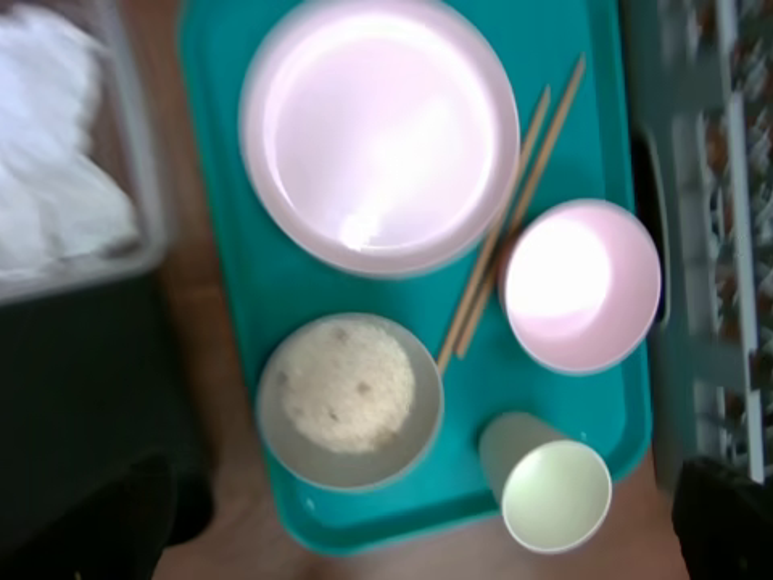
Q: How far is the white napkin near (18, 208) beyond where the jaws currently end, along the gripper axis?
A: 234 millimetres
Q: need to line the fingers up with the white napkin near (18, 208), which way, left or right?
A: left
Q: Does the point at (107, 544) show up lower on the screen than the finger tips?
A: yes
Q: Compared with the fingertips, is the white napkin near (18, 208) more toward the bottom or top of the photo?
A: top
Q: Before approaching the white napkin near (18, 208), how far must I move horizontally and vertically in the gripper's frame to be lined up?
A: 249 millimetres to the left, 21 millimetres down
